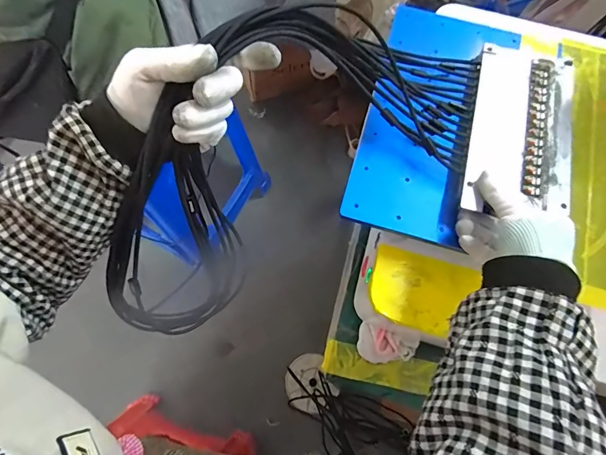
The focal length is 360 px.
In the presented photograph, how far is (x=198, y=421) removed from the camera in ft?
3.124

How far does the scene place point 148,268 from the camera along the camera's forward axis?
104.0 cm

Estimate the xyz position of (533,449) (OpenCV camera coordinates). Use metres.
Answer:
(0.123, 0.118, 0.191)

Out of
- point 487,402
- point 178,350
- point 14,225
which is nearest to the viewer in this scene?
point 487,402

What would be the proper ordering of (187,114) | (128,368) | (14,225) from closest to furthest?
(187,114), (14,225), (128,368)

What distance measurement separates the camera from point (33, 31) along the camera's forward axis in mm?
415

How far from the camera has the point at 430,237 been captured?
14.33 inches

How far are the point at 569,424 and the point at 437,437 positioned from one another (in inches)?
2.90

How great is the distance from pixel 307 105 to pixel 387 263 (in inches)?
36.95

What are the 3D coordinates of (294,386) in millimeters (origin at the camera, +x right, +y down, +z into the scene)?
(-22, 414, 934)

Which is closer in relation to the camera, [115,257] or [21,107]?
[115,257]

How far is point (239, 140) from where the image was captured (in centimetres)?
102.4

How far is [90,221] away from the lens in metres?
0.296

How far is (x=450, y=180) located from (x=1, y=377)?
1.310 ft

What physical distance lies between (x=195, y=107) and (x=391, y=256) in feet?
0.861

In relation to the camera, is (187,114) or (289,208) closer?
(187,114)

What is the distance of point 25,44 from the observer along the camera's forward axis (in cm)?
42.3

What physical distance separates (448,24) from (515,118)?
0.510 feet

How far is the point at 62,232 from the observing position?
28.5 centimetres

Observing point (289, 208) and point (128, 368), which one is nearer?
point (128, 368)

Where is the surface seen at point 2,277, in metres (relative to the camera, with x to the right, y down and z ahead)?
(-0.242, 0.040, 0.289)

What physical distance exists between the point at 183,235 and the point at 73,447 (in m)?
0.686

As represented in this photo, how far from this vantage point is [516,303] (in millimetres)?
243
